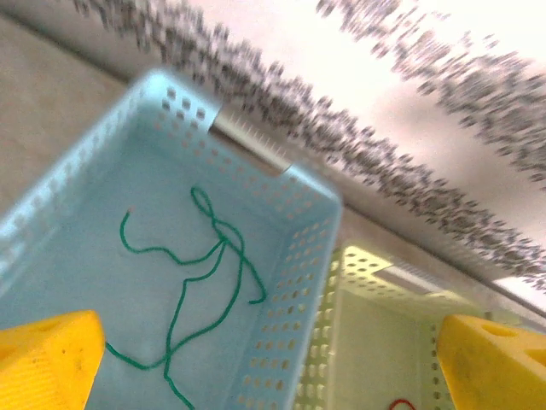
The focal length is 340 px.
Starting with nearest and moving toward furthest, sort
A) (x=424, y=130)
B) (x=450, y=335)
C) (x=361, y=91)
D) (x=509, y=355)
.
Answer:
(x=509, y=355) < (x=450, y=335) < (x=361, y=91) < (x=424, y=130)

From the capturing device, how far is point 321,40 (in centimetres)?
28.8

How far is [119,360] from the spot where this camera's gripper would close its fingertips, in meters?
0.212

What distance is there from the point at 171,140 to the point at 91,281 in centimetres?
14.6

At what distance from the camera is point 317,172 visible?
1.416 feet

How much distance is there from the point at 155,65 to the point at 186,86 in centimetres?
9.0

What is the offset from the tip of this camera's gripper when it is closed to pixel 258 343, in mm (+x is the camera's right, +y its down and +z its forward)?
(-9, 85, 201)

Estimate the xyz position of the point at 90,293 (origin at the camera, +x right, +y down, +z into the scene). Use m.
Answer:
(-0.139, 0.067, 0.260)

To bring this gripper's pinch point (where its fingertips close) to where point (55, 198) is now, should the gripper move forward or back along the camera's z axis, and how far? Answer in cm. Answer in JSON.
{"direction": "forward", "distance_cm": 13.2}

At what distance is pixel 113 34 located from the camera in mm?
323

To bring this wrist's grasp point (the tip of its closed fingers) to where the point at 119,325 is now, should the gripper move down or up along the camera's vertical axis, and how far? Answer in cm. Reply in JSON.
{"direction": "down", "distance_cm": 5.8}

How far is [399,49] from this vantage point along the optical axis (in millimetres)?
281

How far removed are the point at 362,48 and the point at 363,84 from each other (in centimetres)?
3.6

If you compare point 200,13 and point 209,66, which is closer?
point 200,13

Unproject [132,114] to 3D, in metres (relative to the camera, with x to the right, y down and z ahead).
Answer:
(-0.114, -0.079, 0.283)

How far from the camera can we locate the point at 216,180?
1.149 feet

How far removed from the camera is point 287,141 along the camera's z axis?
15.62 inches

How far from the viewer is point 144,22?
0.306 metres

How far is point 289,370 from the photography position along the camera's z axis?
0.788ft

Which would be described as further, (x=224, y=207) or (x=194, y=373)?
(x=224, y=207)

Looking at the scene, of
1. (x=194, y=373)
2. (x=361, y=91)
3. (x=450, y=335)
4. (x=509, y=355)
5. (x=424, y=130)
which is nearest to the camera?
(x=509, y=355)

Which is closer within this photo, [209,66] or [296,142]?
[209,66]

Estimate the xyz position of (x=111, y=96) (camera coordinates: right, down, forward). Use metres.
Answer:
(-0.157, -0.112, 0.335)

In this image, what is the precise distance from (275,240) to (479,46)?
0.250 m

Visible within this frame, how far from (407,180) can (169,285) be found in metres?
0.301

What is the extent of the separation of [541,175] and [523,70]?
0.146 meters

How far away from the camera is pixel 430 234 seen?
494 mm
